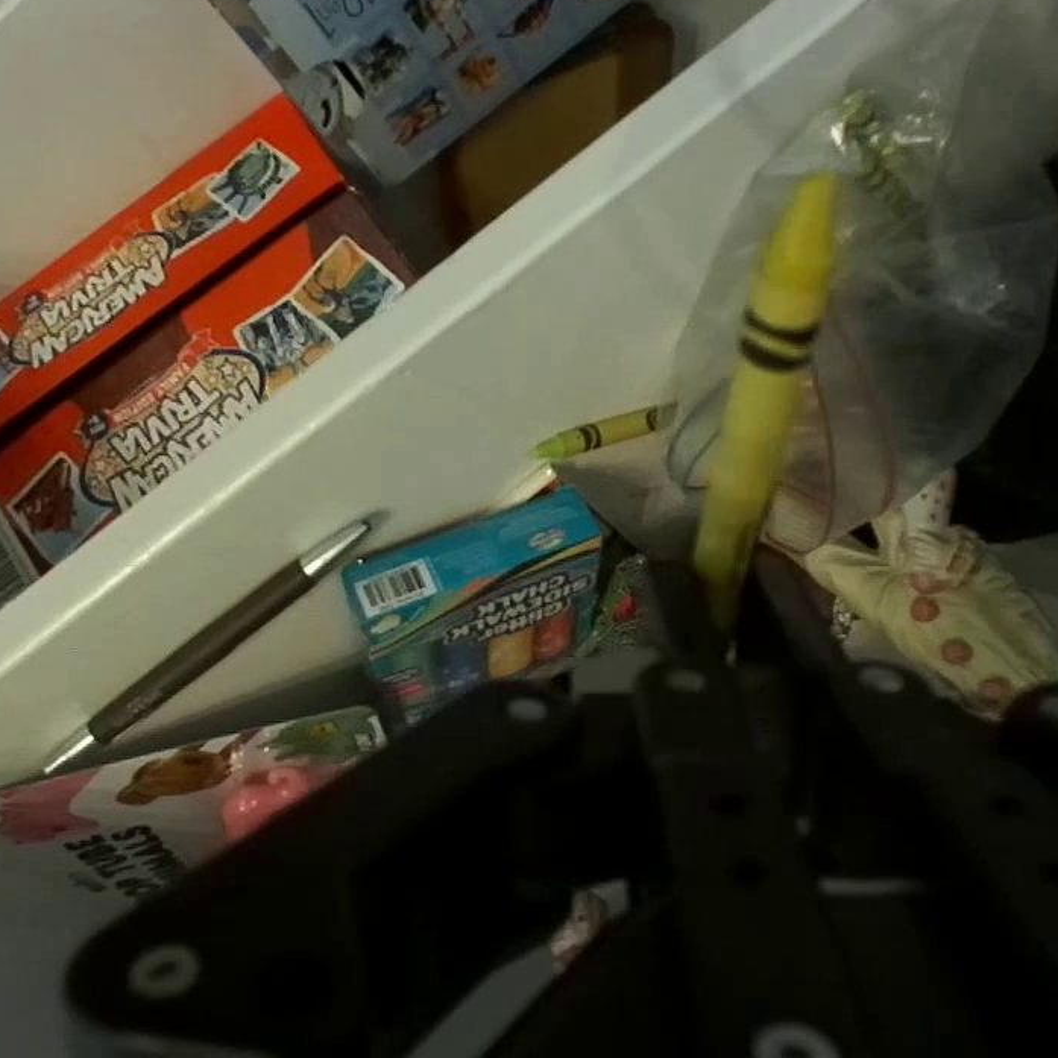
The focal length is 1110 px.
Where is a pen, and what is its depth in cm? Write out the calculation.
Pixel: (220, 650)
Opposite edges: (47, 773), (378, 513)
Apparent size = sqrt((378 - 47)^2 + (773 - 513)^2) = 421 px
Actual size ≈ 13.9 cm
Depth = focal length * actual size / apparent size = 1110 * 13.9 / 421 = 36.6 cm
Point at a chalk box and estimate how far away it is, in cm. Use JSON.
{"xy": [478, 589], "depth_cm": 37.0}
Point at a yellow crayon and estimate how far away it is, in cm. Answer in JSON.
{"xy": [774, 328], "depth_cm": 13.2}
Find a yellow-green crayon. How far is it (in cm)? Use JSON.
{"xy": [604, 433], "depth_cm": 38.2}
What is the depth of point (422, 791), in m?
0.105
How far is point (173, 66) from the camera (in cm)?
52.1
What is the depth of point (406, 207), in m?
0.576
